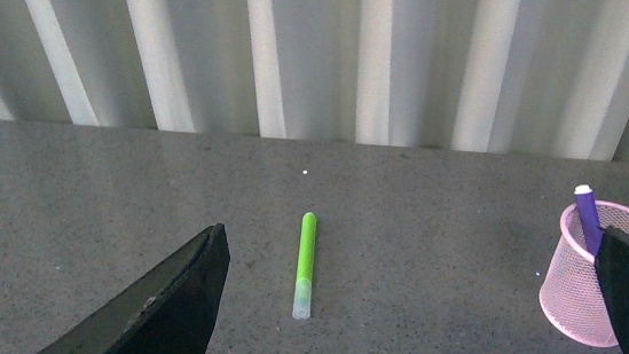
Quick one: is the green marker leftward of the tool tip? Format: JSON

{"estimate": true}

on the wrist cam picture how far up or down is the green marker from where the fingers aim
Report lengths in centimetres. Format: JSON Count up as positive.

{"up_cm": -25.8}

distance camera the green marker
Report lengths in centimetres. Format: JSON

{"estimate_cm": 44.0}

